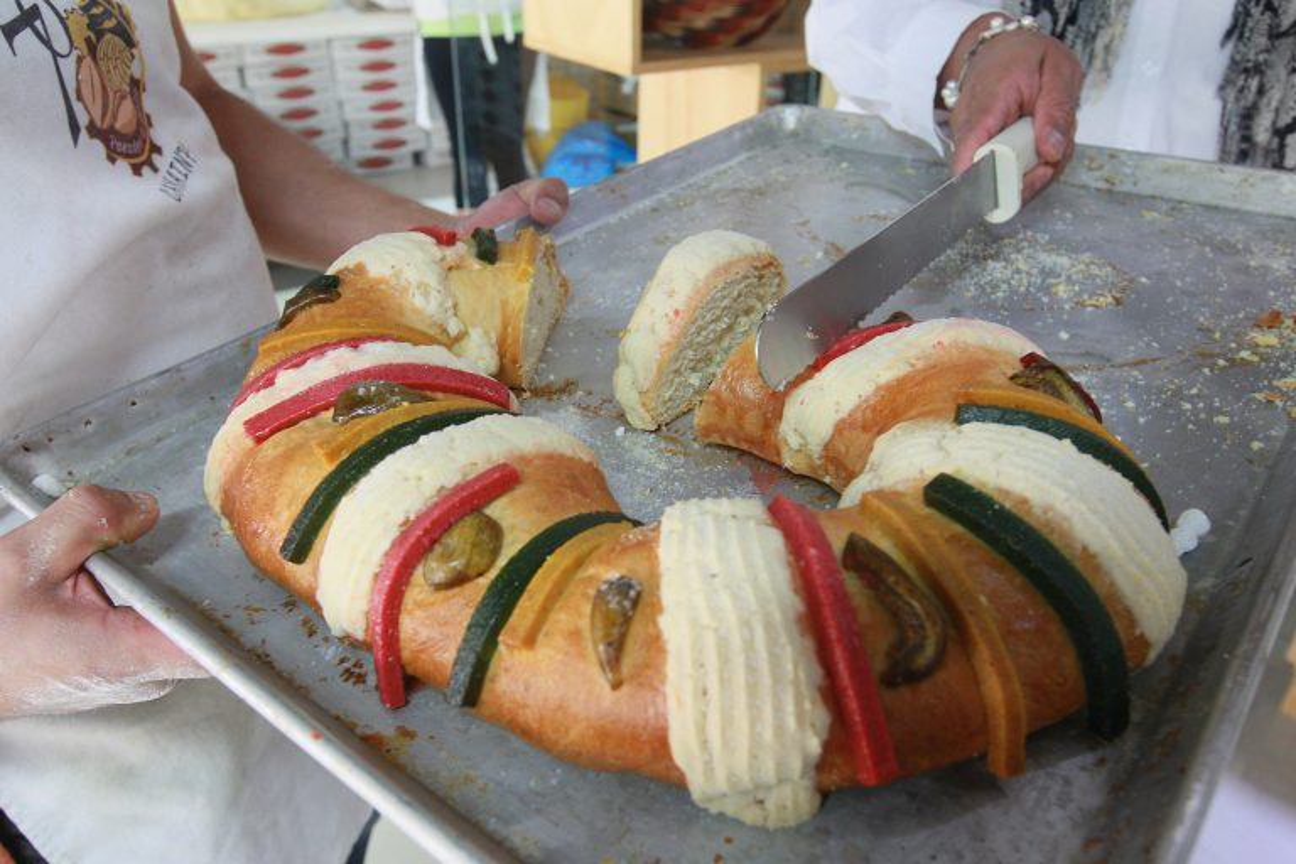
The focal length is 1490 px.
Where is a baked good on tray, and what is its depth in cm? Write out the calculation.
Pixel: (707, 589)
Opposite edges: (215, 441), (1173, 623)
Span in the image = sqrt((1173 - 215)**2 + (623 - 441)**2) = 975 px
True span ~ 35.8 cm
Depth = focal length * true span / span in the image = 1490 * 35.8 / 975 = 54.7 cm
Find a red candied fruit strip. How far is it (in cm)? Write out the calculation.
Pixel: (837, 643)
Opposite edges: (787, 498), (885, 782)
Span in the image = sqrt((885 - 787)**2 + (782 - 498)**2) = 300 px
True span ~ 10.1 cm
Depth = focal length * true span / span in the image = 1490 * 10.1 / 300 = 50.2 cm
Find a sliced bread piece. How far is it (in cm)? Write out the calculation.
Pixel: (692, 323)
Opposite edges: (626, 417), (751, 237)
Span in the image = sqrt((751 - 626)**2 + (417 - 237)**2) = 219 px
True span ~ 11.1 cm
Depth = focal length * true span / span in the image = 1490 * 11.1 / 219 = 75.5 cm
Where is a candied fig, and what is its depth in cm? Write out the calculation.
Pixel: (901, 610)
Opposite edges: (856, 534), (930, 674)
Span in the image = sqrt((930 - 856)**2 + (674 - 534)**2) = 158 px
True span ~ 5.4 cm
Depth = focal length * true span / span in the image = 1490 * 5.4 / 158 = 50.9 cm
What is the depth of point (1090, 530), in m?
0.544
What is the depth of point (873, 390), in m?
0.659
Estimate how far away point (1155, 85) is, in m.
1.032
